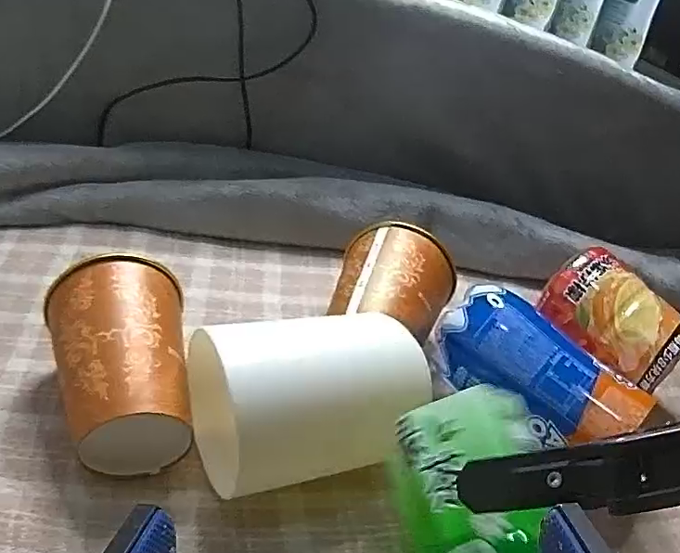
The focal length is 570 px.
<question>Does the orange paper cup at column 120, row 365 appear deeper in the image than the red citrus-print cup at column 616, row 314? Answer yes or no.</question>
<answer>No</answer>
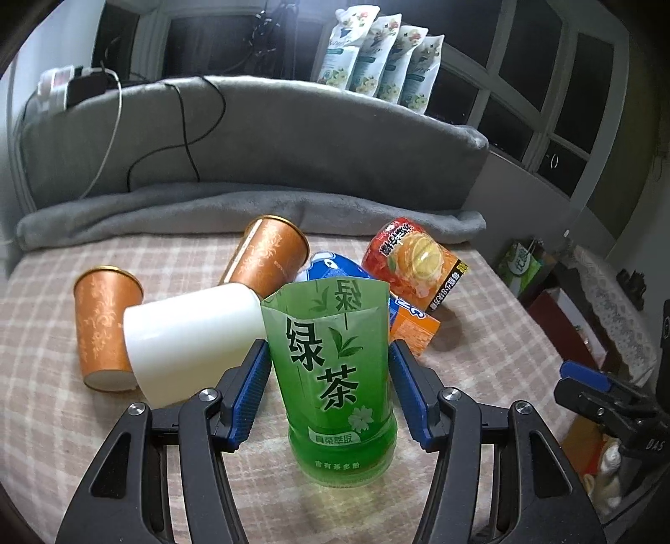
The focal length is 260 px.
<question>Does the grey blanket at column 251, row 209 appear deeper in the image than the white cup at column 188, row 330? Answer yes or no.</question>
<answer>Yes</answer>
